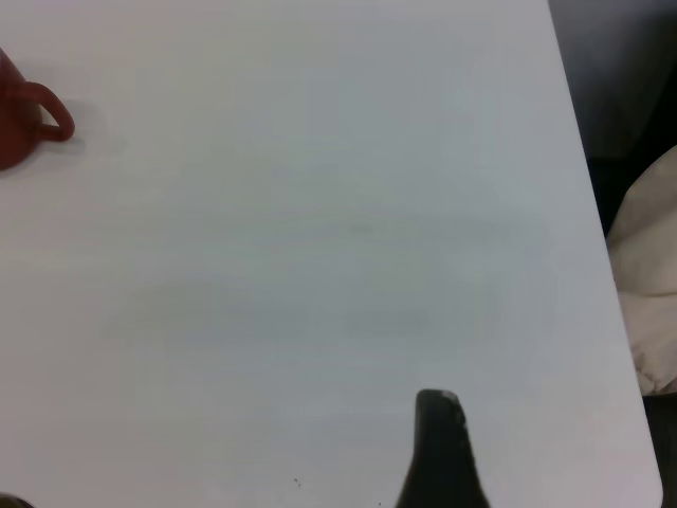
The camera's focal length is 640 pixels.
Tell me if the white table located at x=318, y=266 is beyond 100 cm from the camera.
nope
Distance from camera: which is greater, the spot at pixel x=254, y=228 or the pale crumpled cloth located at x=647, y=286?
pale crumpled cloth located at x=647, y=286
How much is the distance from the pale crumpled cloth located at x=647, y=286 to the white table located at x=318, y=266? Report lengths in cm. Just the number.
36.3
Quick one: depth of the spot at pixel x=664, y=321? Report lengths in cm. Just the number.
64.1
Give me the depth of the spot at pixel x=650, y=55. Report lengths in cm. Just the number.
102.0
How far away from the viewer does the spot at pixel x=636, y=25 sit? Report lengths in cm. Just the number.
97.7
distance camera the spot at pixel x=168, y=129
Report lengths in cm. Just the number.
56.3
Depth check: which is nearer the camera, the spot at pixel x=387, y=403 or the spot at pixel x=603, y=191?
spot at pixel x=387, y=403
